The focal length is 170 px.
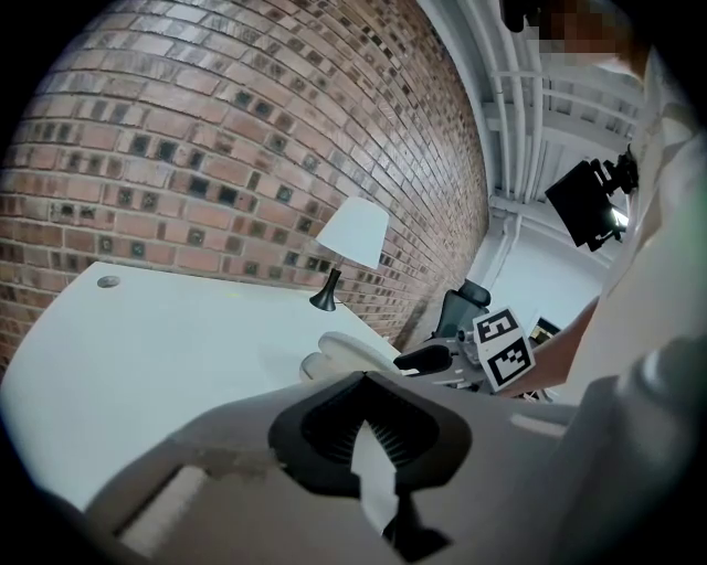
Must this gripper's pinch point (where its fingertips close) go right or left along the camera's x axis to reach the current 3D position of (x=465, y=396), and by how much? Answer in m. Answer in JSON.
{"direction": "right", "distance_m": 0.044}

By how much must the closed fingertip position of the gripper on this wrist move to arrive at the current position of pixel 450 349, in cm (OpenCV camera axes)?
(13.5, 4.5, 12.2)

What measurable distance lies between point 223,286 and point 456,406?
52.4 centimetres

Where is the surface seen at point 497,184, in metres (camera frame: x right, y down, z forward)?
(1.973, -1.439, 1.728)

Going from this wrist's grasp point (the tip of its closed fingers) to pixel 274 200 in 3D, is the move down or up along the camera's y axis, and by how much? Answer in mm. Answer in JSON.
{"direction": "up", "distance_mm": 298}

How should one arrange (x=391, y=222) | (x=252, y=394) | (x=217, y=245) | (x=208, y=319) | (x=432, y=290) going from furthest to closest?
(x=432, y=290) > (x=391, y=222) > (x=217, y=245) > (x=208, y=319) > (x=252, y=394)

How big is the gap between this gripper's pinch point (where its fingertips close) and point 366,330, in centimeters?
44.4

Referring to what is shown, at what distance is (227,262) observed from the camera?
0.400m

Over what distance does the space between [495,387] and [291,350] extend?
0.345 m

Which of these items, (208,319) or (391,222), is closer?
(208,319)

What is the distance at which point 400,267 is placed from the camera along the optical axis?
1.000 m

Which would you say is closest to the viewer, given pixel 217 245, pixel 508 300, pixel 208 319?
pixel 208 319

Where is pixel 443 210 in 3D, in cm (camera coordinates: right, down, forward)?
(60.4, -53.9, 104.5)

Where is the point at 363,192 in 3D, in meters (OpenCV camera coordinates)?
(0.023, -0.363, 0.594)

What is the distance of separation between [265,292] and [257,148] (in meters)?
0.405

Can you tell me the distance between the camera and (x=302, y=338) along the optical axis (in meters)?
0.367

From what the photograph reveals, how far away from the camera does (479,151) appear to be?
42.43 inches

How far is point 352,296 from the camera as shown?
82.3cm

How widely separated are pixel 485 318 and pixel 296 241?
0.531 m

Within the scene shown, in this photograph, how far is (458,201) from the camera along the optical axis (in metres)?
1.159

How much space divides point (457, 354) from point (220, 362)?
0.365 meters

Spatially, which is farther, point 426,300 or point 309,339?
point 426,300

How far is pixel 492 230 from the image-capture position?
2.290 m

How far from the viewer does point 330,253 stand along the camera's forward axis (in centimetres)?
62.8

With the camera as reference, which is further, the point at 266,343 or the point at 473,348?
the point at 266,343

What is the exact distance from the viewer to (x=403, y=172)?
2.194 feet

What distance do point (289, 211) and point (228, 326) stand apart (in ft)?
1.176
